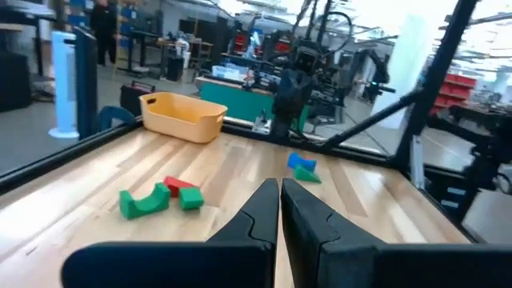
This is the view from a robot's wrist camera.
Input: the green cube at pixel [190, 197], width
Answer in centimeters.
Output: 3.4
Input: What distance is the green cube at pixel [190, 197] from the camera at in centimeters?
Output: 38.6
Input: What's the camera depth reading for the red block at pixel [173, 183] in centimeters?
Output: 41.4
